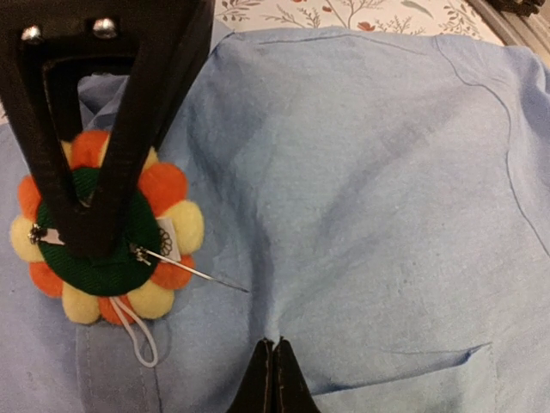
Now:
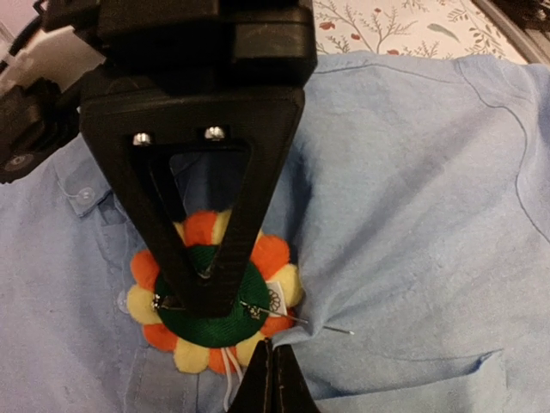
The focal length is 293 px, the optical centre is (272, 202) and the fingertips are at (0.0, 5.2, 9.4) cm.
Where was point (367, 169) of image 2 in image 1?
[342, 130]
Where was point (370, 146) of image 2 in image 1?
[345, 108]
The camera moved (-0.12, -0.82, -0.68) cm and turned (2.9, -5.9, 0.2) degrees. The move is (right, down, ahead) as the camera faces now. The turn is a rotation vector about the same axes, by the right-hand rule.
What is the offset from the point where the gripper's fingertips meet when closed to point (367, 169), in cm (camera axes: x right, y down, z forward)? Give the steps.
Match in image 1: (342, 130)
Lens distortion: small
Without the rotation = (342, 130) rotated by (-2.9, 5.9, -0.2) degrees = (374, 143)
Parallax in y = 143 − 169 = -26 px
Pixels from centre = 143 − 202 = -59 px
Depth = (focal length × move down − pixels from centre × move ahead) ÷ parallax = (293 × (-0.82) − (-59) × (-0.68)) ÷ (-26) = (-240.26 − 40.12) ÷ (-26) = -280.38 ÷ (-26) = 10.8 cm
Right of the camera = (x − centre x) × depth ÷ focal length = (367 − 272) × 10.8 ÷ 293 = 3.5 cm
Down from the camera = (y − centre y) × depth ÷ focal length = (169 − 202) × 10.8 ÷ 293 = -1.2 cm
From the fingertips = (right, down, depth) − fingertips = (3.5, -1.2, 10.8) − (0.0, 5.2, 9.4) = (3.5, -6.4, 1.4) cm
Would closing now pinch that exact spot? no
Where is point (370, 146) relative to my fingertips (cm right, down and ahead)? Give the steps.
Match in image 1: (345, 108)
Lens distortion: too large to triangulate
Estimated depth ≈ 12.2 cm
Right of the camera ≈ 4.3 cm
Down from the camera ≈ -2.4 cm
From the fingertips = (right, down, depth) − fingertips = (4.3, -2.4, 12.2) − (0.0, 5.2, 9.4) = (4.3, -7.6, 2.8) cm
Would closing now pinch that exact spot? no
